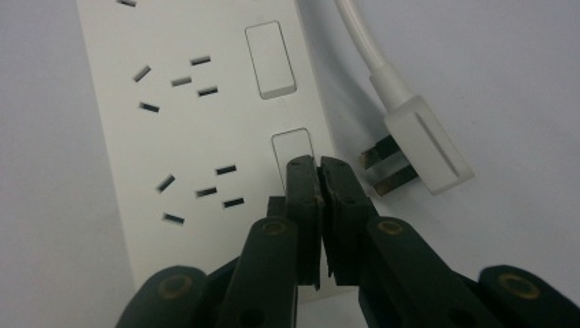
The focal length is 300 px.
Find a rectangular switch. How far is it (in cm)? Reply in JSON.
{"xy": [277, 84], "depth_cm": 11.3}
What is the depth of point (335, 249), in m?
0.073
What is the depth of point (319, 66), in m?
0.139
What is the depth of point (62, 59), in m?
0.141
